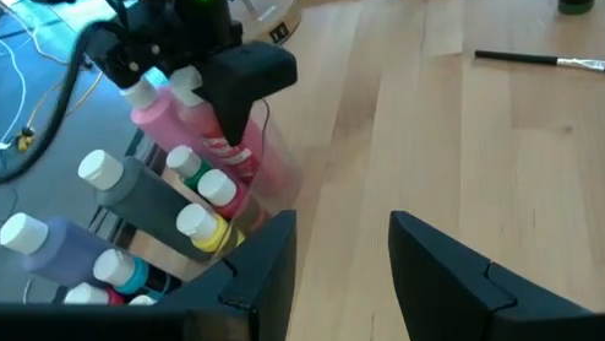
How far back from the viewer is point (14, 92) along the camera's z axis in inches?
116.53

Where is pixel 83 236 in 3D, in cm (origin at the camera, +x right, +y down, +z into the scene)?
(-19.2, 5.7, 34.9)

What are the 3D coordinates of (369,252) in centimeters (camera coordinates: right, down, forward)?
(6.2, 7.5, 36.8)

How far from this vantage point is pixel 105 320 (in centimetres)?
3.5

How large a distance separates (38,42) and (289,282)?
13.577 feet

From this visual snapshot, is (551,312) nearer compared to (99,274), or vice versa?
(551,312)

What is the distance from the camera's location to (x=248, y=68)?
0.262 meters

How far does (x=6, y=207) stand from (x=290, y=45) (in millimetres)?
2312

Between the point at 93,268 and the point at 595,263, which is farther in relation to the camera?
the point at 93,268

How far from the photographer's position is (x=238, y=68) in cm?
26.3

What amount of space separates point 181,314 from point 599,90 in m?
0.445

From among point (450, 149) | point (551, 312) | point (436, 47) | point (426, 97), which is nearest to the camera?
point (551, 312)

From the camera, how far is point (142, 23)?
265 millimetres

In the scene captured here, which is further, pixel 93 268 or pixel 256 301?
pixel 93 268

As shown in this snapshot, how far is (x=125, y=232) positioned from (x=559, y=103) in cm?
49.9

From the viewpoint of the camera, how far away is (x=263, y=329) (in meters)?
0.066

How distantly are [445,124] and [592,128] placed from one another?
0.126 metres

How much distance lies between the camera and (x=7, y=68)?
329.5 centimetres

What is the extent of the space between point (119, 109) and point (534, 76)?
2324 mm

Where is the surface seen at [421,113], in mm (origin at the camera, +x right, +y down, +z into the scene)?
(129, -62, 427)

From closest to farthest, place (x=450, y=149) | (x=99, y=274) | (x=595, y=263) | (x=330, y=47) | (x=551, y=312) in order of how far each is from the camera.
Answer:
1. (x=551, y=312)
2. (x=595, y=263)
3. (x=99, y=274)
4. (x=450, y=149)
5. (x=330, y=47)

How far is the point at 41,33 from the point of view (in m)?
3.459

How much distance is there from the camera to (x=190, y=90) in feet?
1.042
